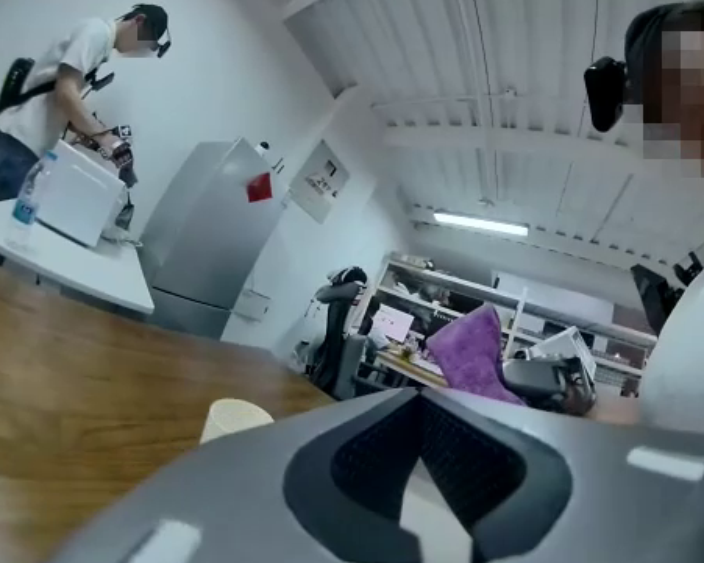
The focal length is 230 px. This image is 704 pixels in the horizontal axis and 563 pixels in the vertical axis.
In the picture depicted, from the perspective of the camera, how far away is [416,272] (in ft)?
11.020

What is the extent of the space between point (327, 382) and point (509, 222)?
2451mm

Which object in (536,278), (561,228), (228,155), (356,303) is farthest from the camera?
(536,278)

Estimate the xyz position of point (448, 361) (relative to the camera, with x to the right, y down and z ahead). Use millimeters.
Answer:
(77, 67, 177)

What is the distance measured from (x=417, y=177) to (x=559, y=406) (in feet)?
11.069

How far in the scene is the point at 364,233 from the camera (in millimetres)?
2983

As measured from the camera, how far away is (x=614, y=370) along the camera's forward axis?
5.444 ft

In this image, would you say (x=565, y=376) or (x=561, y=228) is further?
(x=561, y=228)

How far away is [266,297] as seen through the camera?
2.076 metres

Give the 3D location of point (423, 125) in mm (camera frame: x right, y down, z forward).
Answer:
(704, -1718, 2198)

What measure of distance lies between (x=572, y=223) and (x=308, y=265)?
3.248 m

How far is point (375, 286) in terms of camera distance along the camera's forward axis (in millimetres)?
3436

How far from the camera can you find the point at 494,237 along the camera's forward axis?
3.331 meters

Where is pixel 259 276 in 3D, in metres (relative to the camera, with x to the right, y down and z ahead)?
(-0.767, -0.036, 1.994)

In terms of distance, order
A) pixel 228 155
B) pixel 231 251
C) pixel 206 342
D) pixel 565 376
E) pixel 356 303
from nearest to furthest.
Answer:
pixel 565 376 < pixel 206 342 < pixel 228 155 < pixel 231 251 < pixel 356 303

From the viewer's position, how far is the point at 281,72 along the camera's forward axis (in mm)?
1669

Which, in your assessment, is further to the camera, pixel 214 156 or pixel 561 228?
pixel 561 228

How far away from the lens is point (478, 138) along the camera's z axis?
5.875ft

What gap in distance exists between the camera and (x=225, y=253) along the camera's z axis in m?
1.354

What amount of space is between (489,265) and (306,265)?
2.847m

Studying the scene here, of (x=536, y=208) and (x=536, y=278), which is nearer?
(x=536, y=208)

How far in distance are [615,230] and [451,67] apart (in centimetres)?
269.1

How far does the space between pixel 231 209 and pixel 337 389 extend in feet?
3.896
